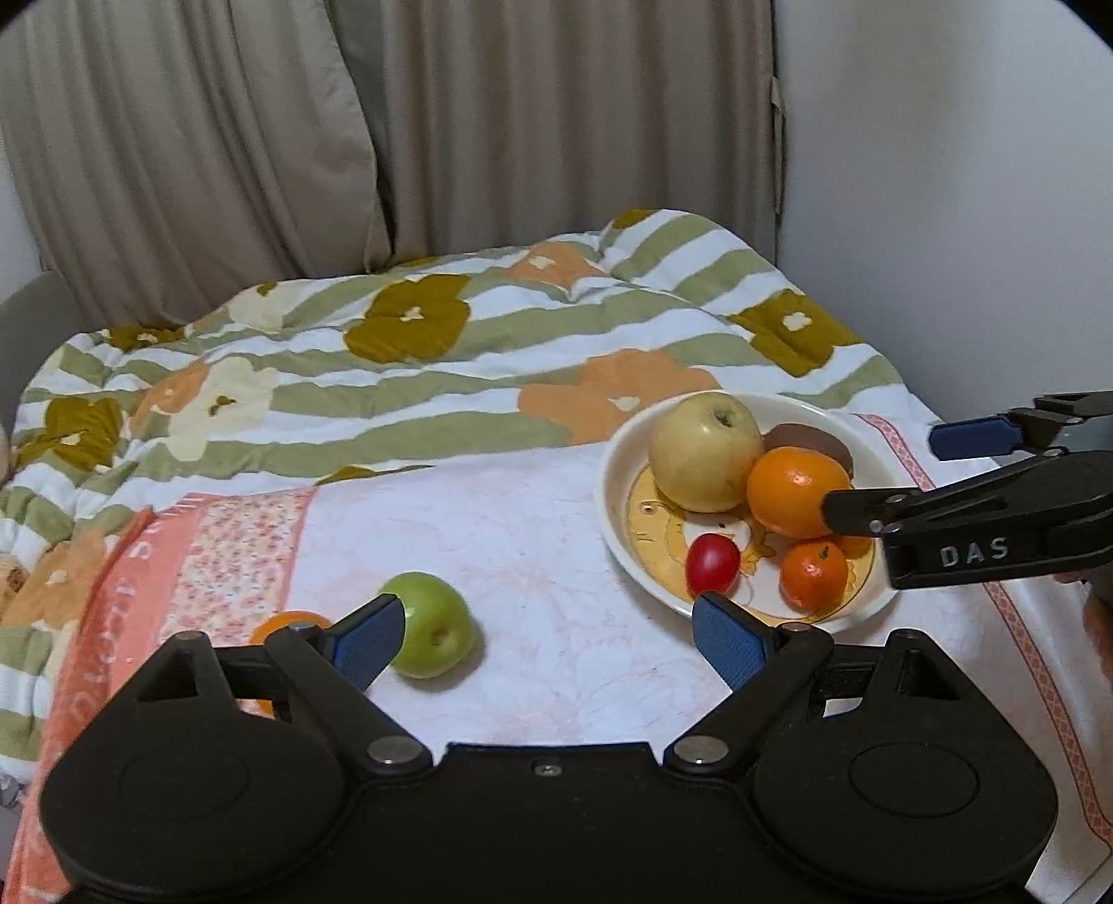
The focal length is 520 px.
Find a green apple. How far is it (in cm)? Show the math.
Position in the image: (438, 638)
Endpoints: (421, 572), (438, 675)
Span in pixels = √((438 - 421)² + (675 - 572)²) = 104 px
Real span ≈ 5.2 cm
Depth = focal length · real span / span in pixels = 520 · 5.2 / 104 = 26.0 cm
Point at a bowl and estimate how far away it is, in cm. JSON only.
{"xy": [647, 532], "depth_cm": 30.7}
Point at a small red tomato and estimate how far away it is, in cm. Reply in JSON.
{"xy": [713, 560], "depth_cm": 25.8}
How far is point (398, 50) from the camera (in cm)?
82.4
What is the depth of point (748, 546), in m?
0.291
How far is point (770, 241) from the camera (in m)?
1.257
